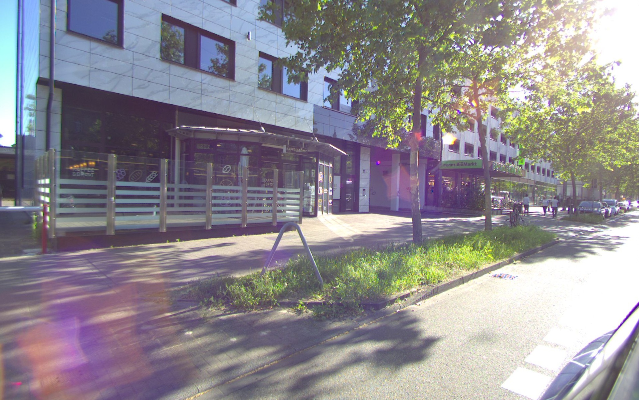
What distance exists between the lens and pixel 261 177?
53.6 ft

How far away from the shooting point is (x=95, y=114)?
12.1m

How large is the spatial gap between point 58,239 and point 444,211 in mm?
24063

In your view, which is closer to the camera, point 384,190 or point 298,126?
point 298,126

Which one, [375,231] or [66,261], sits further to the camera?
[375,231]

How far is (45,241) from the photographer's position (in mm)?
6985

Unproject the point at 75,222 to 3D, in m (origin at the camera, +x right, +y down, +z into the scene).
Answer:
(-5.65, 0.60, 7.78)

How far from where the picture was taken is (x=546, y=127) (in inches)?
1030

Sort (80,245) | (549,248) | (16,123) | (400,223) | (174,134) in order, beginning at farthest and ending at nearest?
(16,123) → (400,223) → (174,134) → (549,248) → (80,245)

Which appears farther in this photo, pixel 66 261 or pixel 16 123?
pixel 16 123

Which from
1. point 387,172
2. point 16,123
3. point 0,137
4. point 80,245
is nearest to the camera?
point 80,245

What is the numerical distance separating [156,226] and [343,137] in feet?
40.2

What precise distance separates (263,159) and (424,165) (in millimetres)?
17378

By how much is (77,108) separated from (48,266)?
26.1 feet

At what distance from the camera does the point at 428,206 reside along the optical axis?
2745cm

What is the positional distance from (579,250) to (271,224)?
9.36 m

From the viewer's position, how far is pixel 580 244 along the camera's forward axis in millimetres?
10896

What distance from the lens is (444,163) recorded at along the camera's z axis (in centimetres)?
2703

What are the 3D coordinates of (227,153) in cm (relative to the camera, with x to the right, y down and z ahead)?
(-353, -165, 1328)

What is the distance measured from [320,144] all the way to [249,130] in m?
3.93

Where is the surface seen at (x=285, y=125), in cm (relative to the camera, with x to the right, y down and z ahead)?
(-144, -320, 1565)

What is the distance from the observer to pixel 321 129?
17369mm

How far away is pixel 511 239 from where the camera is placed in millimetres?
9174
